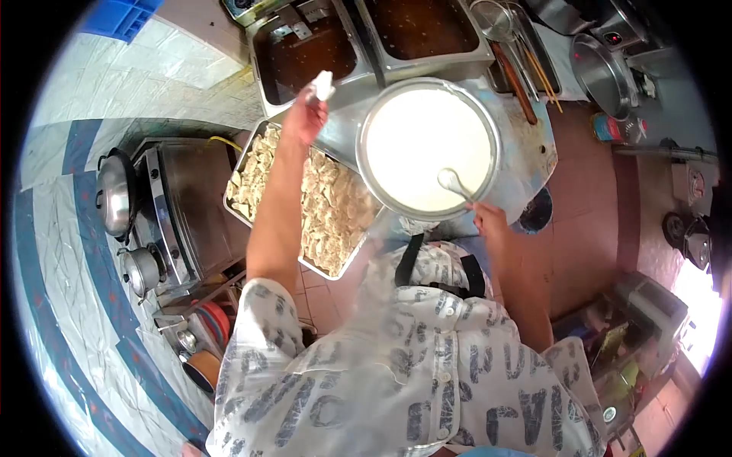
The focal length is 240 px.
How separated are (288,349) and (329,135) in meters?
0.590

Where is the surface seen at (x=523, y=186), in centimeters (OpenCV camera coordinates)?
(47.1, -16.7, 60.2)

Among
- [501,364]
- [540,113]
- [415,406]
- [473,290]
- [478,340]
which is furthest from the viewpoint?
[540,113]

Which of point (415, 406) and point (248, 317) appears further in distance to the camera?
point (248, 317)

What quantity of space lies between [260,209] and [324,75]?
287mm

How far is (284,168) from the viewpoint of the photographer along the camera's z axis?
0.366m

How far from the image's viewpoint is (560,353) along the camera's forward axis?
25.9 centimetres

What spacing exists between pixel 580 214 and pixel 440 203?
1453 mm

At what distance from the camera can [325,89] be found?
1.270 ft

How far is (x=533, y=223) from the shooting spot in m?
1.044

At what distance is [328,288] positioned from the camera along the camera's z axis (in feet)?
5.343

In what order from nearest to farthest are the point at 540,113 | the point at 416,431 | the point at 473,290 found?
the point at 416,431
the point at 473,290
the point at 540,113

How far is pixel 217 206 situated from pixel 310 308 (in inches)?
39.58

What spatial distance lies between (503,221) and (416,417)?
405mm

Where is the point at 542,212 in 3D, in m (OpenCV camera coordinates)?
(0.997, -0.162, 1.090)

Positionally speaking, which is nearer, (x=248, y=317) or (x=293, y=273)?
(x=248, y=317)

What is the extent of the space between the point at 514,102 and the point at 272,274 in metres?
0.799

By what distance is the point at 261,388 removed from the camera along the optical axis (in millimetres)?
176

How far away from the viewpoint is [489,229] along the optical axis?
1.455 feet

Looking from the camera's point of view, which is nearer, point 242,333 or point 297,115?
point 242,333

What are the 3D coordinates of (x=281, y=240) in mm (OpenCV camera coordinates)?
(-143, 0, 354)

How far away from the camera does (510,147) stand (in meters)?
0.587

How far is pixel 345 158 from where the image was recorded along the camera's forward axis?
65.0cm
